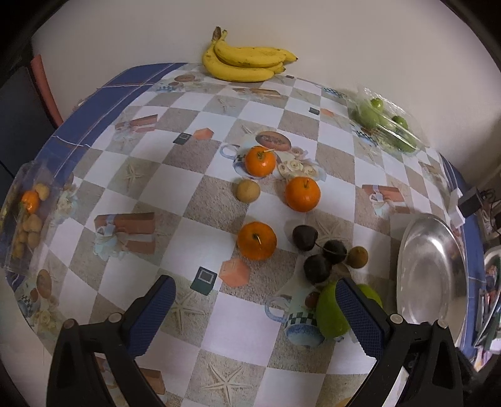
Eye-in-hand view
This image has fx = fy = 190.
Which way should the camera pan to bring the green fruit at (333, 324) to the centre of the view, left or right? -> Right
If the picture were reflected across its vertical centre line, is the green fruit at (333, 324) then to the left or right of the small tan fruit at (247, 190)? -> Left
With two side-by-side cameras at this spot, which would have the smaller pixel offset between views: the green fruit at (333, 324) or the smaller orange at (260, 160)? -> The smaller orange
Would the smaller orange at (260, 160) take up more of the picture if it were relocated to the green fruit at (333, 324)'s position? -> Yes
